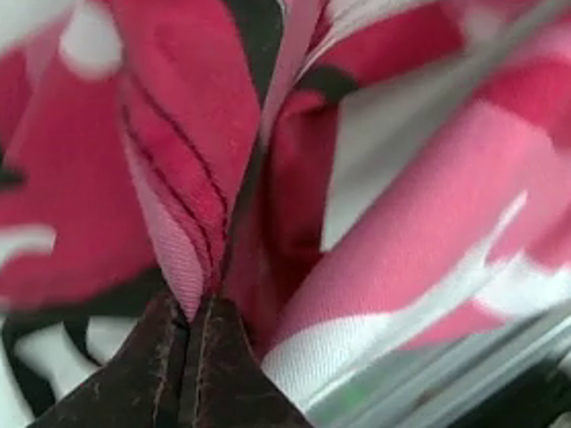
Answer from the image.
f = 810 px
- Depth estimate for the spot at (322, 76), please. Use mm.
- The camera is 256mm from the spot at (322, 76).
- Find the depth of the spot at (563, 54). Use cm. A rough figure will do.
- 19cm, roughly.
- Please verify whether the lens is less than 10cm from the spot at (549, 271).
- No.
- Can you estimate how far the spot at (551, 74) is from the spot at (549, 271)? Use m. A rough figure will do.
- 0.06m or so.
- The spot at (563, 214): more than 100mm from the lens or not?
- Yes.
